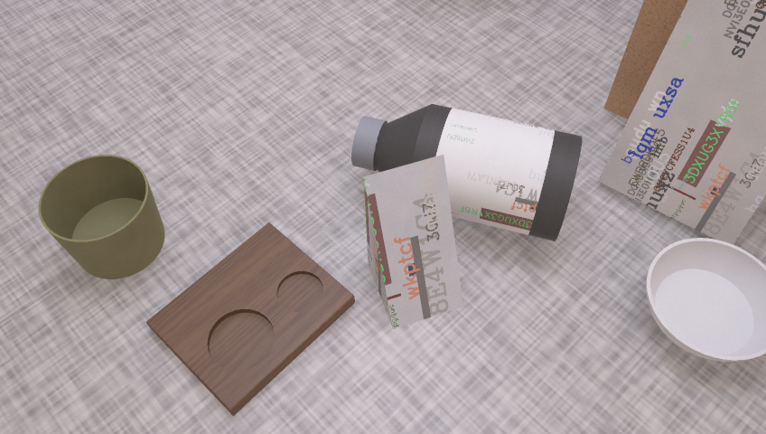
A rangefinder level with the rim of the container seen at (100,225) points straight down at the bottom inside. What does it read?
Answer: roughly 36 millimeters
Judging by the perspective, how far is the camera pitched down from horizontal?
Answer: roughly 56 degrees
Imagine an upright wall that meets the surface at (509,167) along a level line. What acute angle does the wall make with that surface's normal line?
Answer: roughly 31 degrees
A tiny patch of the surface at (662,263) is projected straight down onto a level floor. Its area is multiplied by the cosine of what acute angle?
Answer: roughly 68 degrees
